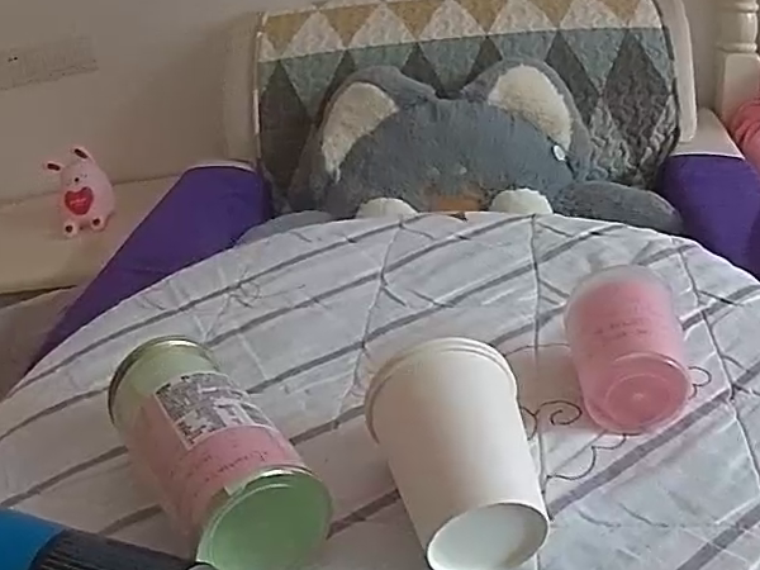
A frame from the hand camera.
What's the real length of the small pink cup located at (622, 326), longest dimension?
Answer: 3.5 inches or so.
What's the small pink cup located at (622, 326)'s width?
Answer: It's about 2.3 inches across.
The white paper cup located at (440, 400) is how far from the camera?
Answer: Looks like 13.4 inches.
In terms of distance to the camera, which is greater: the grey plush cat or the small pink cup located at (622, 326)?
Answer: That would be the grey plush cat.
